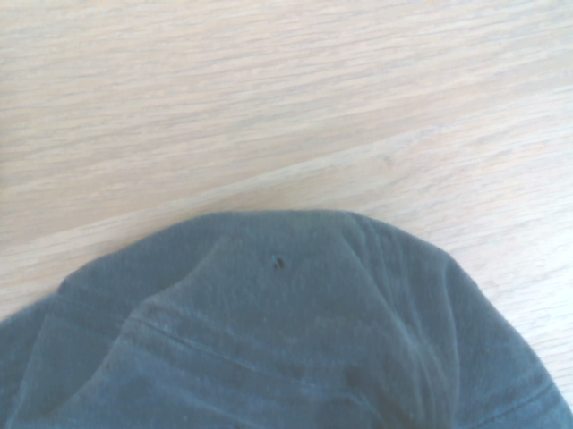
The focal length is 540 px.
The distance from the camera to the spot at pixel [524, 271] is 7.8 inches.
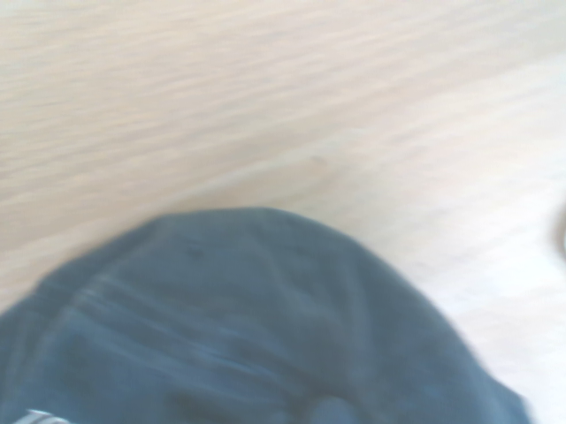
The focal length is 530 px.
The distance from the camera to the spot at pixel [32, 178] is 8.5 inches.
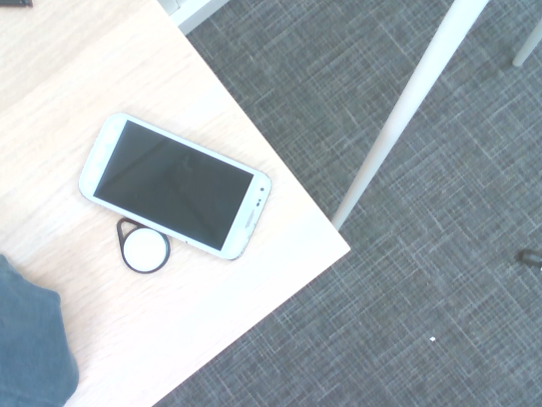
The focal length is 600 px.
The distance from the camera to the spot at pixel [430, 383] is 44.0 inches.
